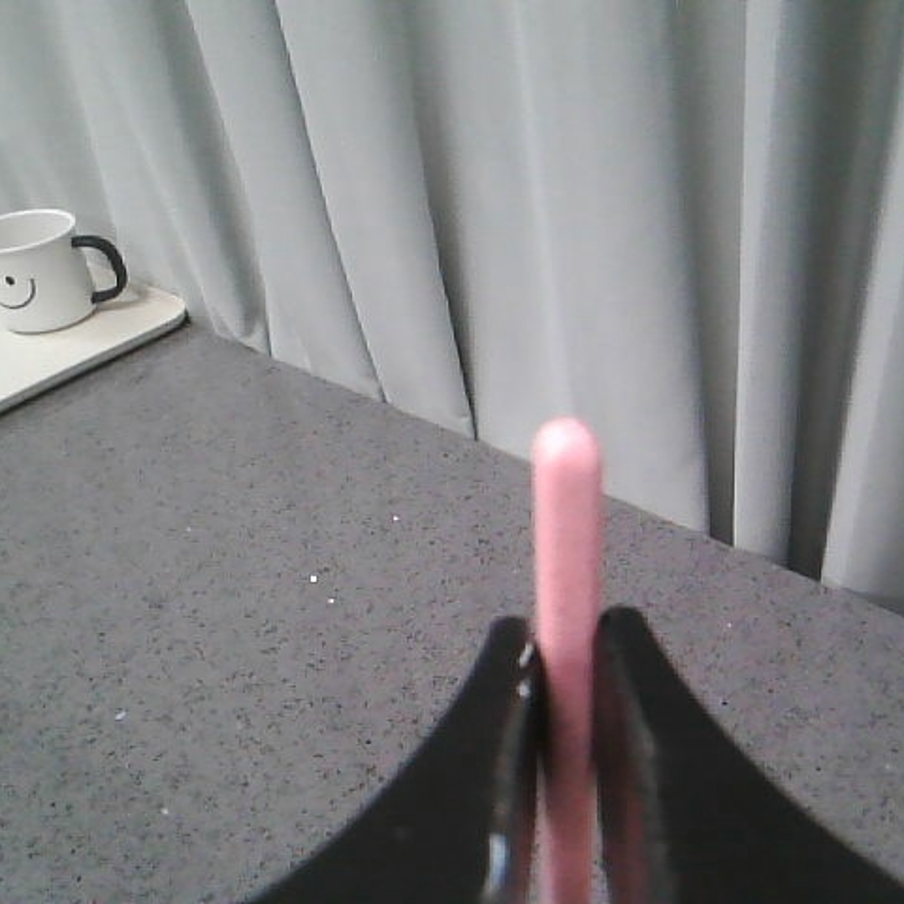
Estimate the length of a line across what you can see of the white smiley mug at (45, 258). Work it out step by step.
Physical size ≈ 11.5 cm
Opposite edges: (21, 212), (77, 321)
Apparent size = √((77 − 21)² + (321 − 212)²) = 123 px
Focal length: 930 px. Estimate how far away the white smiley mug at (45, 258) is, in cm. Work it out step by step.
Depth = focal length × physical size / apparent size = 930 × 11.5 / 123 = 87.0 cm
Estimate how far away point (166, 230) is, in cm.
82.2
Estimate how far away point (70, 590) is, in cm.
58.3
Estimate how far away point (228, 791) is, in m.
0.462
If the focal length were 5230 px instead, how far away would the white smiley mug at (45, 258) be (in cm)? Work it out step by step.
Depth = focal length × physical size / apparent size = 5230 × 11.5 / 123 = 489.0 cm
